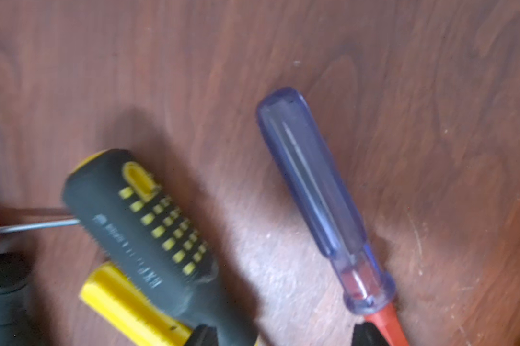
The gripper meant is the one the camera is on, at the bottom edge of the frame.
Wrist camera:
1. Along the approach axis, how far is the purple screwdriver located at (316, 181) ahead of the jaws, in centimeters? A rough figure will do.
Close to 4 centimeters.
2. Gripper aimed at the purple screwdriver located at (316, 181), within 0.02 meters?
No
